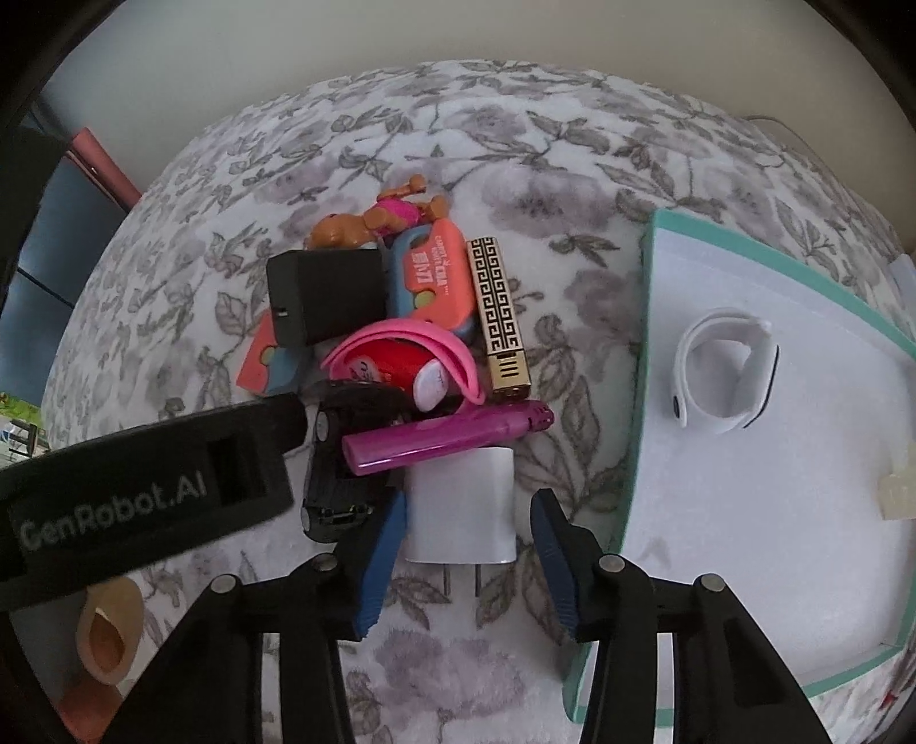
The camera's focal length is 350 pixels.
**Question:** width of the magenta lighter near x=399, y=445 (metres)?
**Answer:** 0.013 metres

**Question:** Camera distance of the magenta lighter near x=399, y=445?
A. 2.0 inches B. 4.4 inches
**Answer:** B. 4.4 inches

